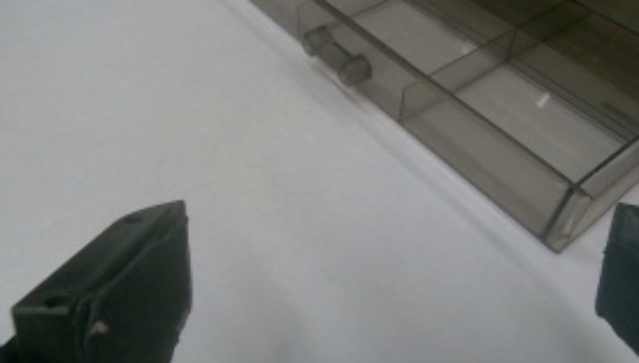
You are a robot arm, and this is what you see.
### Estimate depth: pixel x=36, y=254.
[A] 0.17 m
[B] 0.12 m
A

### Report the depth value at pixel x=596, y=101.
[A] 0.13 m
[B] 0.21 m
B

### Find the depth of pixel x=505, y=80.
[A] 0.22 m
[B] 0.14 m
A

